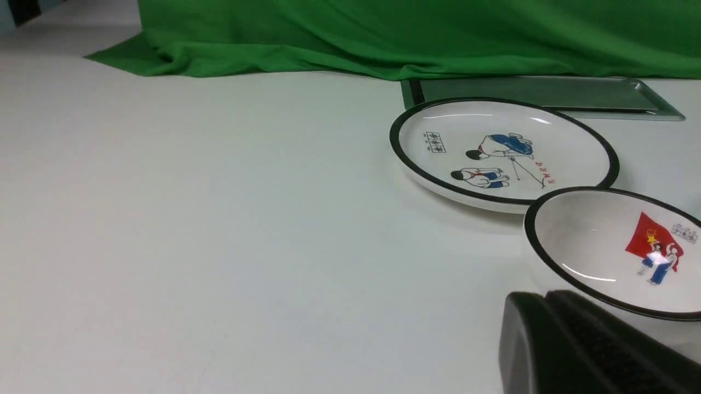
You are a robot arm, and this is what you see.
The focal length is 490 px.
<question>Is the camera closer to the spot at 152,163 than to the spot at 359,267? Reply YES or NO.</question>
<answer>NO</answer>
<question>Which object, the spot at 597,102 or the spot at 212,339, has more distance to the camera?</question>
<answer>spot at 597,102</answer>
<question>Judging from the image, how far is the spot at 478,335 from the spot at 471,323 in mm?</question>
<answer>9</answer>
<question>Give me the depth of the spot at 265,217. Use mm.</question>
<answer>373</answer>
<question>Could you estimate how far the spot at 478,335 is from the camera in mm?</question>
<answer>286</answer>
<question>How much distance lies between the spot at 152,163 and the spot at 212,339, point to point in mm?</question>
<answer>213</answer>
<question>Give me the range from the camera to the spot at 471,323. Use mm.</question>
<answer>293</answer>
